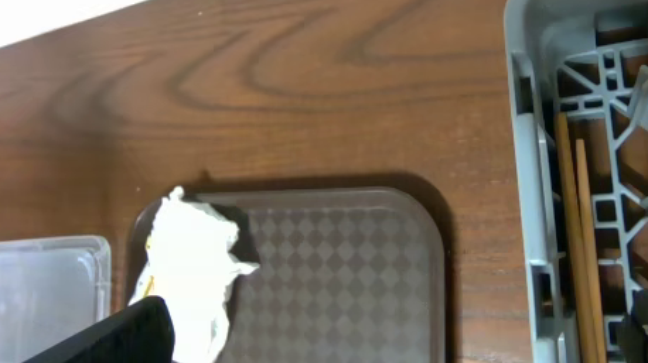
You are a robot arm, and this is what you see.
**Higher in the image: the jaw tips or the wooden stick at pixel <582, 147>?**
the wooden stick at pixel <582, 147>

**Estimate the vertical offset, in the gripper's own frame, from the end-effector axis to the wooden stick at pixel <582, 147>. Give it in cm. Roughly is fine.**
down by 3 cm

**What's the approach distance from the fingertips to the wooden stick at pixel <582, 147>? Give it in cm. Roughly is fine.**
roughly 18 cm

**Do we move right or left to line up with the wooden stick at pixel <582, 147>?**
right

